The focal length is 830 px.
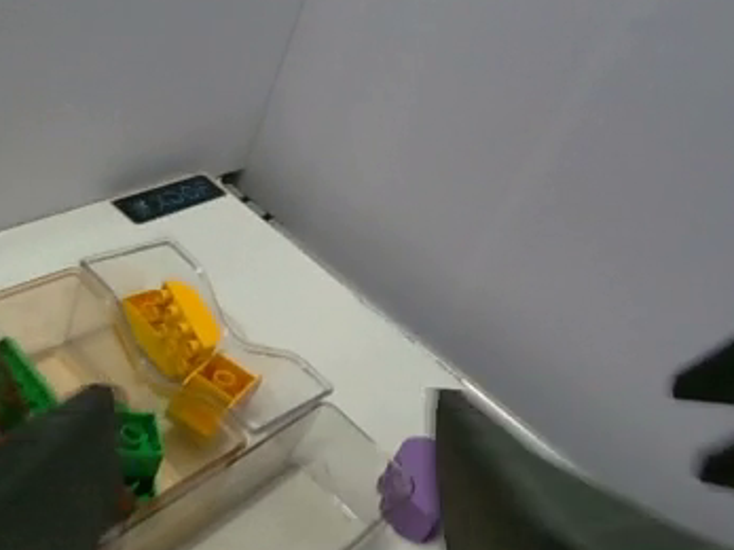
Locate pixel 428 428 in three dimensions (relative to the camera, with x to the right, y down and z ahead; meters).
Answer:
(0.045, 0.113, 0.613)

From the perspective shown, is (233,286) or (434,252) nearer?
(233,286)

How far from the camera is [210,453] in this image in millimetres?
482

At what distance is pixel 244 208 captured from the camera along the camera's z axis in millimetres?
740

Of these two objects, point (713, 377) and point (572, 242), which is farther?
point (572, 242)

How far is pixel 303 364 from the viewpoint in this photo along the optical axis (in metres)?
0.524

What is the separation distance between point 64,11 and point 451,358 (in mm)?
423

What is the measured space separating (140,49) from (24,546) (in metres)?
0.549

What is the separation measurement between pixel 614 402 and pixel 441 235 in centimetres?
19.5

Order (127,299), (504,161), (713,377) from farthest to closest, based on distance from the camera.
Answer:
(504,161) > (127,299) > (713,377)

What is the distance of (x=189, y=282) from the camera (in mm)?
554

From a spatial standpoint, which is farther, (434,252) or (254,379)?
(434,252)

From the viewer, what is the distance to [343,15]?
27.67 inches

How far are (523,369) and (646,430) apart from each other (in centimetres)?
10.7

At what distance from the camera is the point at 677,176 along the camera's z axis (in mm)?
594

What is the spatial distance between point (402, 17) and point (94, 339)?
0.355 meters

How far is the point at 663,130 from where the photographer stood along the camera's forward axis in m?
0.591

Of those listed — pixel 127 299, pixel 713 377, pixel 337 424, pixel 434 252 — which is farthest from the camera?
pixel 434 252

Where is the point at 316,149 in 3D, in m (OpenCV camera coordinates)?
(-0.047, -0.114, 0.761)

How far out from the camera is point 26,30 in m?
0.505

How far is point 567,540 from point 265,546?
428mm

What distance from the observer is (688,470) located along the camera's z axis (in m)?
0.652

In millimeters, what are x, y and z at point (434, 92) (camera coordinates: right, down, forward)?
(53, -146, 678)
